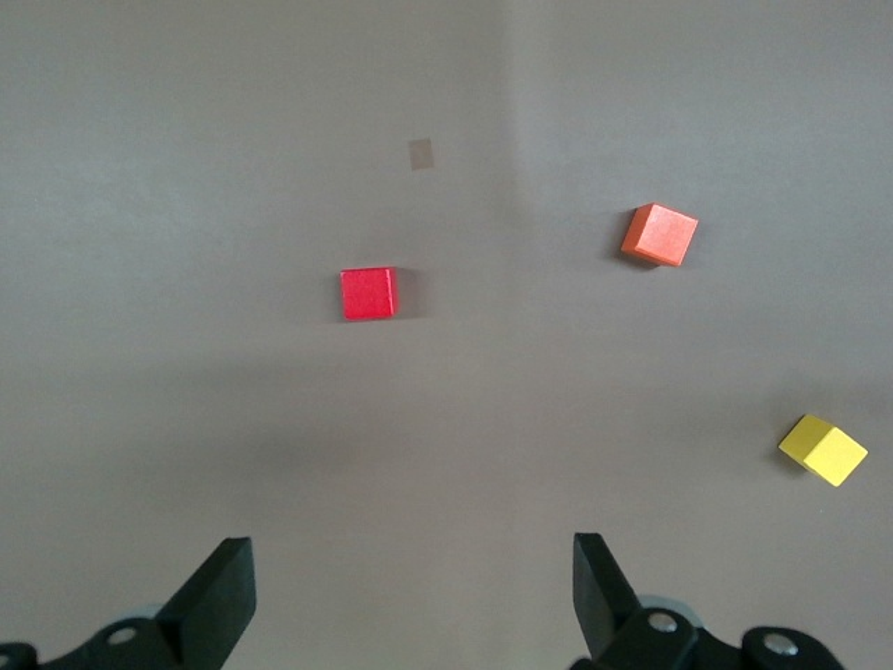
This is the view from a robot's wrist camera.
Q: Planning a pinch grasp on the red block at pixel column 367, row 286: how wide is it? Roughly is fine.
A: Somewhere near 5 centimetres.
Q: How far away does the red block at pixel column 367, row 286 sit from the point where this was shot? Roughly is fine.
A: 54 centimetres.
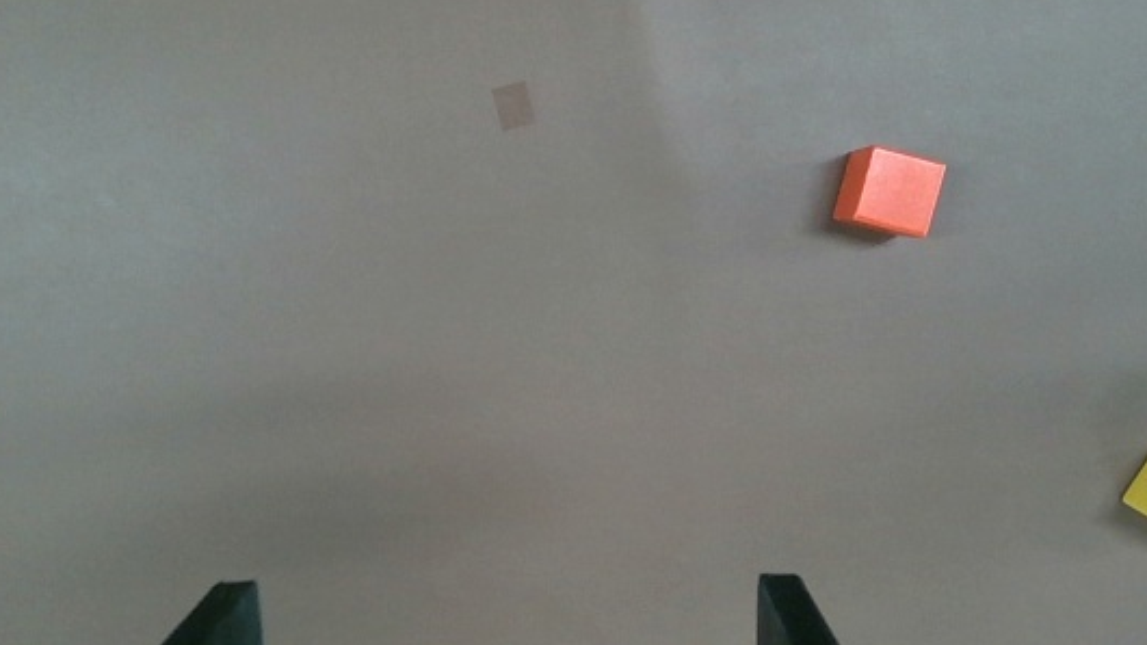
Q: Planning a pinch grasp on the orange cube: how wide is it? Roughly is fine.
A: Somewhere near 6 centimetres.
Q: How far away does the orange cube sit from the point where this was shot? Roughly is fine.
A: 54 centimetres.
